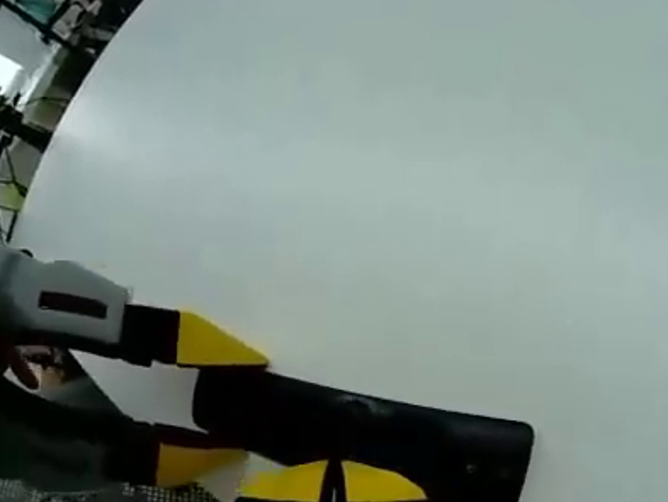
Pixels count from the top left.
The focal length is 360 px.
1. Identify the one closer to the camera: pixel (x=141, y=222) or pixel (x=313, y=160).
pixel (x=313, y=160)
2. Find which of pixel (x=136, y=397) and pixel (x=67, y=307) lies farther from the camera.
pixel (x=136, y=397)
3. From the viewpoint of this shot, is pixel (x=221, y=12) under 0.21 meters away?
no
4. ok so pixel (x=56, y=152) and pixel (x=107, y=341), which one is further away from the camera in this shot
pixel (x=56, y=152)
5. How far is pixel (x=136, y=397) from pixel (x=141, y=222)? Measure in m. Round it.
approx. 0.13 meters
